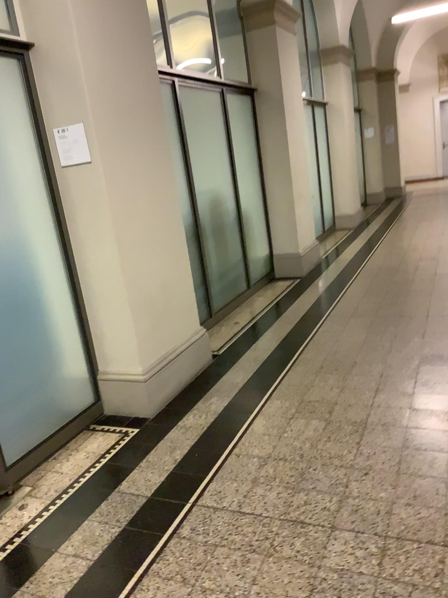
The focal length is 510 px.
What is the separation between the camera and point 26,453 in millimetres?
2702

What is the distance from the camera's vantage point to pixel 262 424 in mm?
2858

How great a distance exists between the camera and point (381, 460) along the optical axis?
7.73 feet

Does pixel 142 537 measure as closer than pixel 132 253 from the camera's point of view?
Yes

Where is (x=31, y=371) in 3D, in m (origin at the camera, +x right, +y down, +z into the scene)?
(-1.03, 0.39, 2.76)

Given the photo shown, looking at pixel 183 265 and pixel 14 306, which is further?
pixel 183 265

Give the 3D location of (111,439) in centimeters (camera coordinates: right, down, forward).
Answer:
(-64, 79, 293)

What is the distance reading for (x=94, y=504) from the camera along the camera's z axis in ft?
7.73

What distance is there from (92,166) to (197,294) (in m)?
1.56

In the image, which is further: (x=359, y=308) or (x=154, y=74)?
(x=359, y=308)

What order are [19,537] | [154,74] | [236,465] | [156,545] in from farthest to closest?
[154,74] > [236,465] > [19,537] > [156,545]

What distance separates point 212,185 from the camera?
15.7 ft

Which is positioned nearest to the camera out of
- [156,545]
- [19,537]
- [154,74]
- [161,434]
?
[156,545]

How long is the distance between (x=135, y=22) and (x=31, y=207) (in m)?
1.27

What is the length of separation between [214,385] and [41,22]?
2.37m

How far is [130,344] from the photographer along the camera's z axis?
3081mm

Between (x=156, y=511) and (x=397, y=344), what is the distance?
85.0 inches

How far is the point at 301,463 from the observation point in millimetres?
2437

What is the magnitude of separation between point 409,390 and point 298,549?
1.37 m

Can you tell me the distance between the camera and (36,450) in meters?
2.76

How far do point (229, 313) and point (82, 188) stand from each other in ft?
7.46

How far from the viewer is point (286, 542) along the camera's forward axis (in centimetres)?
195

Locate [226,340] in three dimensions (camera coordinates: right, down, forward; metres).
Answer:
(0.02, 0.34, 4.27)
